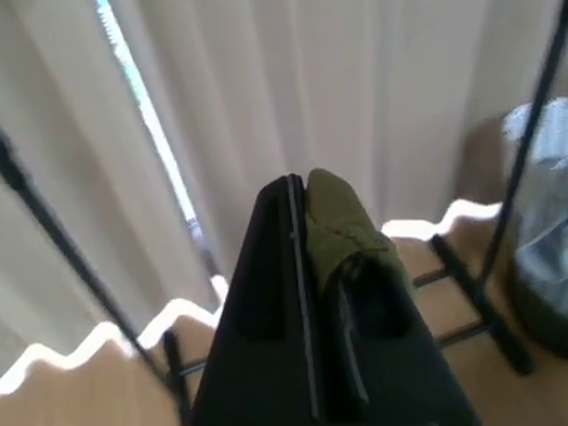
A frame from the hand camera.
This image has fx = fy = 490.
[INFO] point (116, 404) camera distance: 116.6 cm
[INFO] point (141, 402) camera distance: 116.3 cm
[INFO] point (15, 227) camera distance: 85.9 cm
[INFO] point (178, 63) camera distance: 73.3 cm
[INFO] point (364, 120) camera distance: 94.0 cm
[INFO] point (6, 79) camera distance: 66.6 cm
